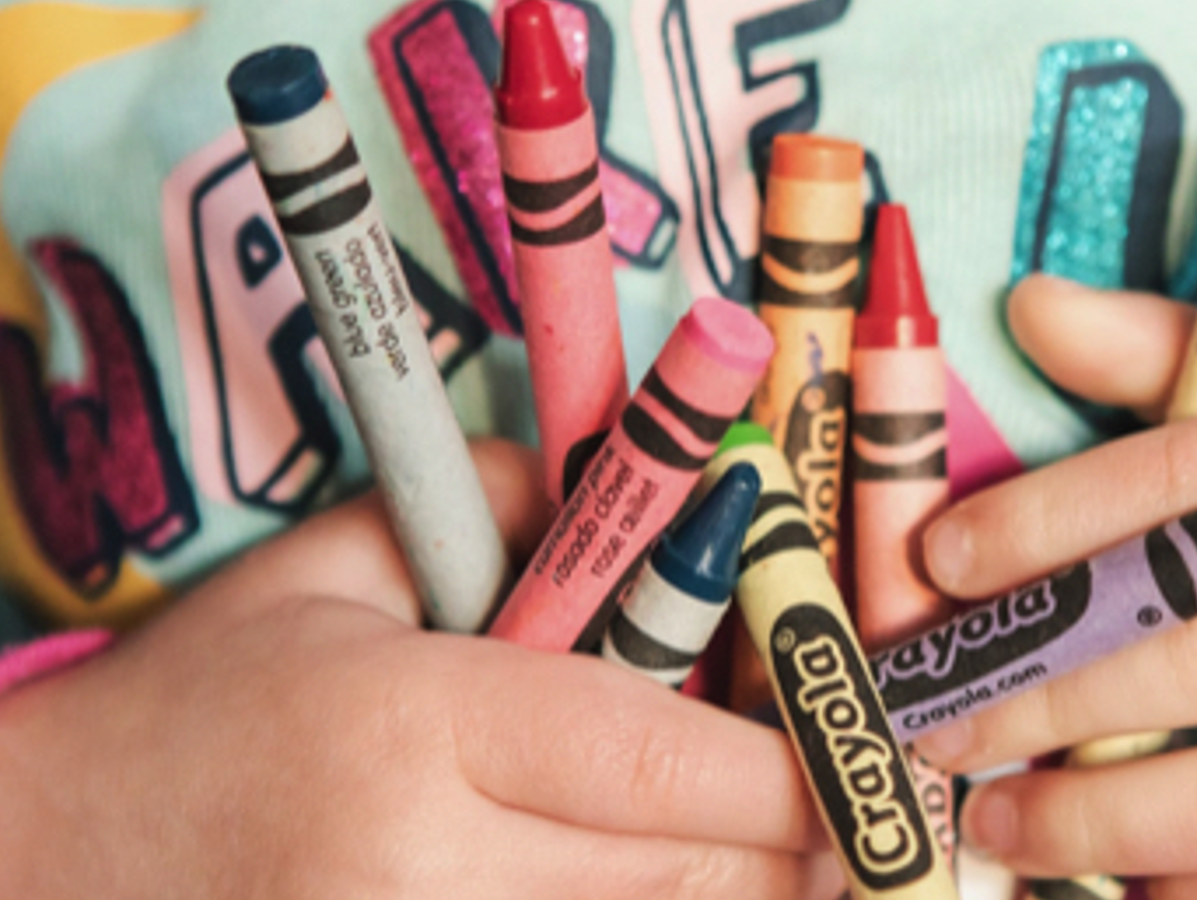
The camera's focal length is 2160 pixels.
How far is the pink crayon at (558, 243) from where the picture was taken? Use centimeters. It's about 19.3 cm away.
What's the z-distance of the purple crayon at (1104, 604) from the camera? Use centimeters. Depth: 19.6 cm.
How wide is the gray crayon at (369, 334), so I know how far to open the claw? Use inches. About 0.3 in, judging by the image.
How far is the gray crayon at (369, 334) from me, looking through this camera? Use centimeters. 19.0 cm or so.
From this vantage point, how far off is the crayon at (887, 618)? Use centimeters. The crayon at (887, 618) sits about 21.8 cm away.
